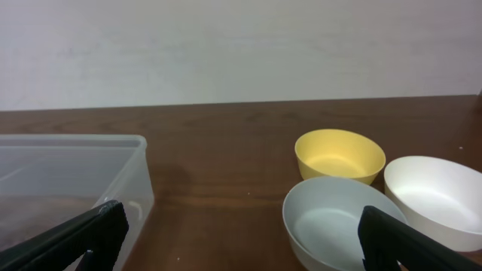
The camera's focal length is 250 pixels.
(1) If this photo were cut into a left photo and a right photo, which one, left or right, would the container at (x=68, y=172) mostly fit into?
Solution: left
(2) If every pixel's x were replaced by width minus x, which side would the container at (x=68, y=172) land on, right or left?
Solution: right
